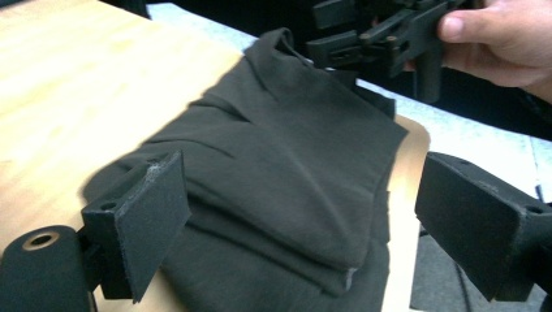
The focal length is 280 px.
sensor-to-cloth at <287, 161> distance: 24 centimeters
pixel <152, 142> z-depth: 23 centimeters
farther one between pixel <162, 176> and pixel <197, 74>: Pixel <197, 74>
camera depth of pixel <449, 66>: 28 centimeters
